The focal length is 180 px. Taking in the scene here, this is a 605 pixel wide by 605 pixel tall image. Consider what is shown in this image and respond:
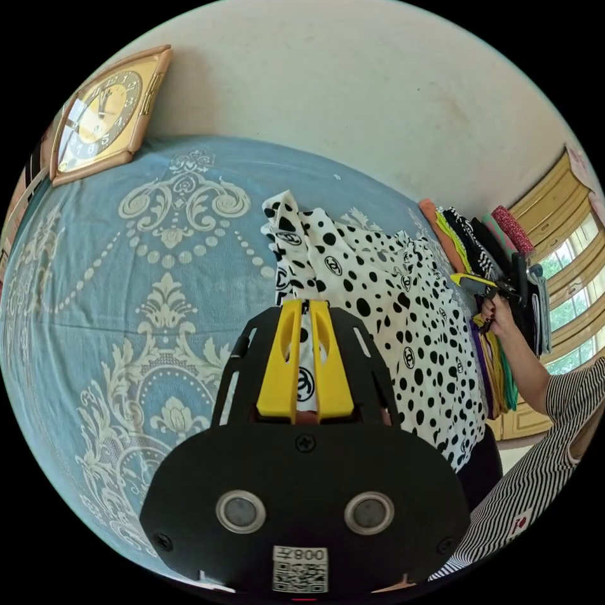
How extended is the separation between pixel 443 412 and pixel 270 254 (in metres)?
0.441

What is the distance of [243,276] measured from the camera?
225 millimetres

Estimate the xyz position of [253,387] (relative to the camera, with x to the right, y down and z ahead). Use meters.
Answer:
(-0.021, 0.035, 0.067)

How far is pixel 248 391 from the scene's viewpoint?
6.6 centimetres

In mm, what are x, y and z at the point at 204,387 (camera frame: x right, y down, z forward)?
(-102, 88, 157)

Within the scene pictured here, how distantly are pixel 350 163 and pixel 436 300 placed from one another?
1.817 ft

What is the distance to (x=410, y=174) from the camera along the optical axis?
1.926 ft

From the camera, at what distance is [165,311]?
0.559 ft

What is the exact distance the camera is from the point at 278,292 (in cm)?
22.9

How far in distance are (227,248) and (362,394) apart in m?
0.242

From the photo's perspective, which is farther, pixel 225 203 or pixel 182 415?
pixel 225 203

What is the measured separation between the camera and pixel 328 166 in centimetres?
46.1

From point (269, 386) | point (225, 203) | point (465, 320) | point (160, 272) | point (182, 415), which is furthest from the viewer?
point (465, 320)

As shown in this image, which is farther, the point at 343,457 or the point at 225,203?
the point at 225,203

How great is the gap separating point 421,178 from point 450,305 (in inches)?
25.01

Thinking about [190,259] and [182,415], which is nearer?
[182,415]

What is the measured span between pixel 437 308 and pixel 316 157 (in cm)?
57.0

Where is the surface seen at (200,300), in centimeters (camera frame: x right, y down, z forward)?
(-12.1, -0.3, 19.3)

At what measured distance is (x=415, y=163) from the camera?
0.531 metres

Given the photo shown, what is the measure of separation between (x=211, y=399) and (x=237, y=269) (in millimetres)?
161

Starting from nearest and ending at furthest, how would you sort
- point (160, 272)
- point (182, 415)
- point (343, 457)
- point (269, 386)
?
1. point (343, 457)
2. point (269, 386)
3. point (182, 415)
4. point (160, 272)

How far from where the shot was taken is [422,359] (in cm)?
28.3

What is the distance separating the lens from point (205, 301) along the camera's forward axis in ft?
0.638
